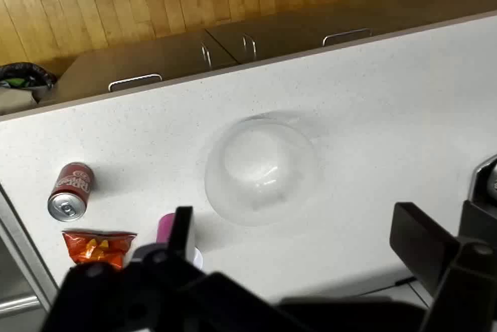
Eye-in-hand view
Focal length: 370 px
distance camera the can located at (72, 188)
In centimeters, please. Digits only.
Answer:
57.1
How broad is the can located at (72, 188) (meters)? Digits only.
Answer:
0.052
